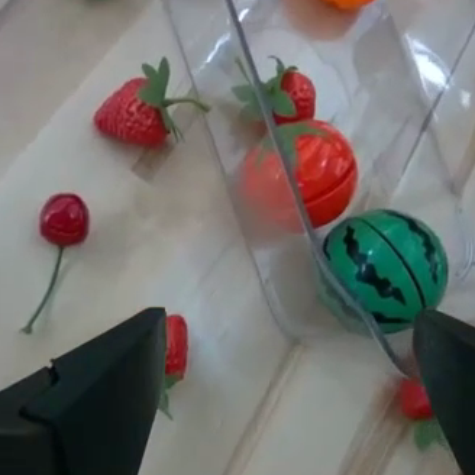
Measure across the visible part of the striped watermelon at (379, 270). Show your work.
True size ≈ 4.9 cm
Endpoints: (352, 294), (430, 228)
Size in the image = √((430 - 352)² + (294 - 228)²) = 102 px
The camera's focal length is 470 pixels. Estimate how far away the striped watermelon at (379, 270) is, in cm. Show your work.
Distance from the camera = focal length × true size / size in the image = 470 × 4.9 / 102 = 22.6 cm
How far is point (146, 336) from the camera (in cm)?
8.9
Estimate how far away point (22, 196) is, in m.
0.216
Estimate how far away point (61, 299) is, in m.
0.215
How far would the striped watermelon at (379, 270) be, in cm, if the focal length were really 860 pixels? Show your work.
Distance from the camera = focal length × true size / size in the image = 860 × 4.9 / 102 = 41.3 cm
